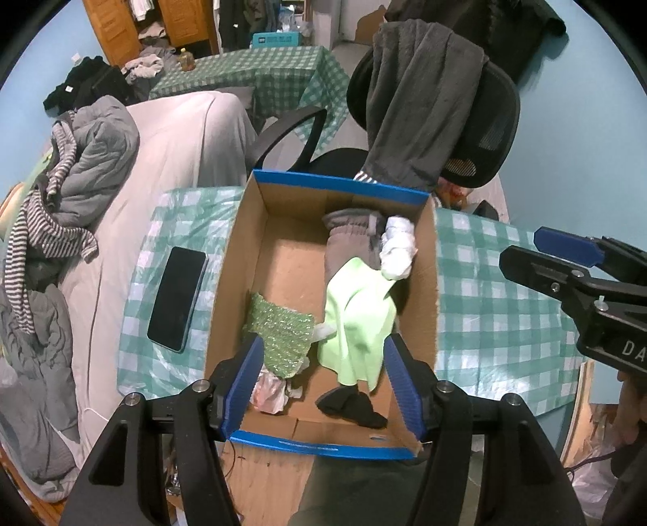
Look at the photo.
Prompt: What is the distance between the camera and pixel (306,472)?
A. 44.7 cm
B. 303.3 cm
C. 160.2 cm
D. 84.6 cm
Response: D. 84.6 cm

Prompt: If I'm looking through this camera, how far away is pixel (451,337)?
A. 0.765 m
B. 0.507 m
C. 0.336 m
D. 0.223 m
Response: C. 0.336 m

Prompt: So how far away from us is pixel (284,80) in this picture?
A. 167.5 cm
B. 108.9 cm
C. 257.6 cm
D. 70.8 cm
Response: B. 108.9 cm

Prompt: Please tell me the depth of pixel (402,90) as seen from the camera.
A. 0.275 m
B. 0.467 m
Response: B. 0.467 m

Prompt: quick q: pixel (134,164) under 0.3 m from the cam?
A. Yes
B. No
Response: B. No

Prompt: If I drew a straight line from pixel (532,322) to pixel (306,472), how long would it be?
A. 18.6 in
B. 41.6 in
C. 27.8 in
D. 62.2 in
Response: B. 41.6 in

